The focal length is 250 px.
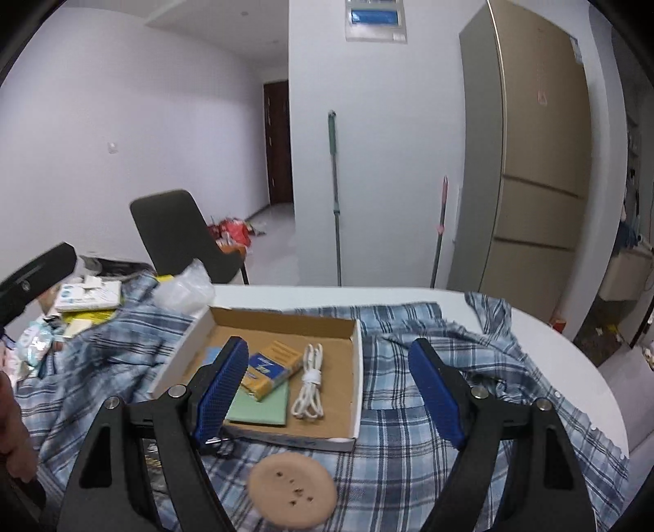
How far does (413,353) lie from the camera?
10.5 centimetres

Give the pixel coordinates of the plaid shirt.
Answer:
[429,409]

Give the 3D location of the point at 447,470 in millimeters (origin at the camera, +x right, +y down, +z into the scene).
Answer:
(122, 199, 172)

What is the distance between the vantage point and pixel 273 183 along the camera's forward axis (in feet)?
12.99

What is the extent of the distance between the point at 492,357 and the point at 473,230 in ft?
3.17

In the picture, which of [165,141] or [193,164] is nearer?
[165,141]

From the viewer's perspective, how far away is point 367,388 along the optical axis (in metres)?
0.29

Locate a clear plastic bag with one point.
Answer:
(184, 286)

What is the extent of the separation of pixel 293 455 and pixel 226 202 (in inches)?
120.82

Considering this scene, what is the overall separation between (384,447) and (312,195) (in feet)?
4.23

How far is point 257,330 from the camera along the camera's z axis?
0.38 meters

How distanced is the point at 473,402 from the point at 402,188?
1323 millimetres

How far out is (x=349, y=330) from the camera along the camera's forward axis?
0.35 meters

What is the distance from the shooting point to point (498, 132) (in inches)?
26.17

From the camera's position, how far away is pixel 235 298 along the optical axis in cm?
47.8

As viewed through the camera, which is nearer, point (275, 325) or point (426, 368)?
point (426, 368)

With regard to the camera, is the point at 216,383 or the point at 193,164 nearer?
the point at 216,383

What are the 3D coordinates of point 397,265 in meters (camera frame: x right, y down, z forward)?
(0.423, -0.047, 1.440)

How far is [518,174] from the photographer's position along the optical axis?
0.66 metres

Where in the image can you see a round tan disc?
(292, 489)
